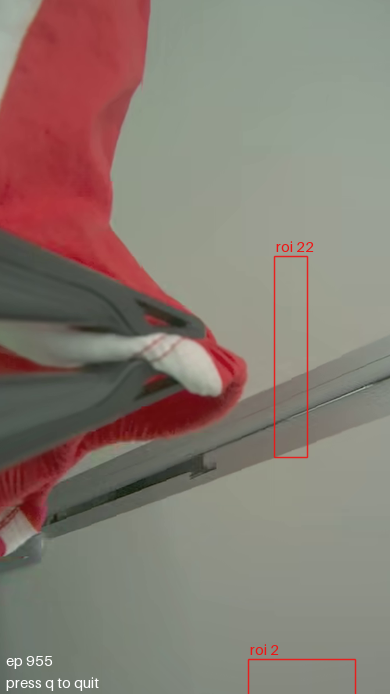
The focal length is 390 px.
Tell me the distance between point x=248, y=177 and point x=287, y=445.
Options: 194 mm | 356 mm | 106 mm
356 mm
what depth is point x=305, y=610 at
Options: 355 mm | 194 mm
355 mm
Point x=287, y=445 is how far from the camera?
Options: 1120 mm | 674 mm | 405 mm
405 mm
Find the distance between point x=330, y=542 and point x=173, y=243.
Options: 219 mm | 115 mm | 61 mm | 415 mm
415 mm
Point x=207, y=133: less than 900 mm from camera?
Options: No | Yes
Yes
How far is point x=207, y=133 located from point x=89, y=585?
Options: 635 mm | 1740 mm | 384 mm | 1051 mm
635 mm
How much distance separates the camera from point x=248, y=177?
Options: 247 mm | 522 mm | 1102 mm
522 mm
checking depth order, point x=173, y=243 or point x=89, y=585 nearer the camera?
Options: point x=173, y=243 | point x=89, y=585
point x=89, y=585
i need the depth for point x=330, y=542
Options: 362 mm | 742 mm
362 mm
